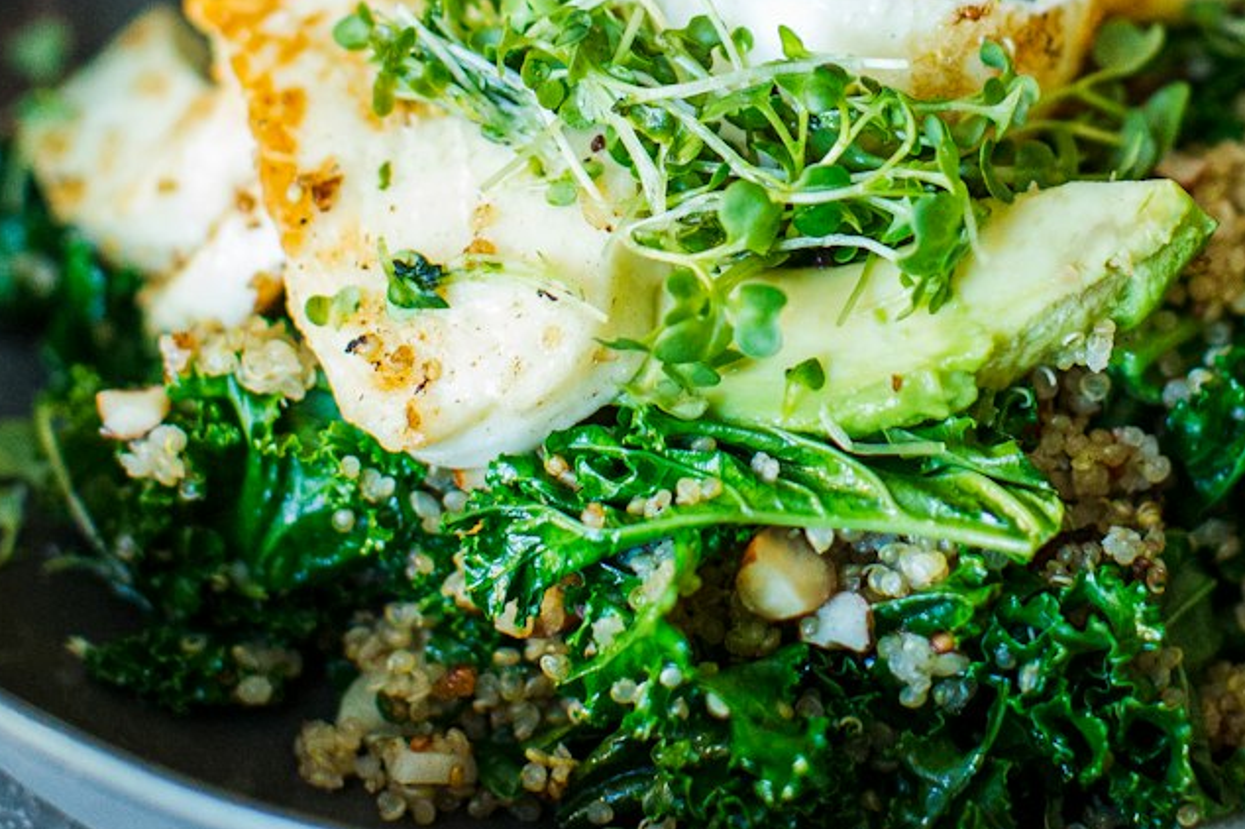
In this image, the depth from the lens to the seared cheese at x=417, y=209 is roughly 37.4 centimeters.
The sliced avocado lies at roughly 36.0 centimeters from the camera.
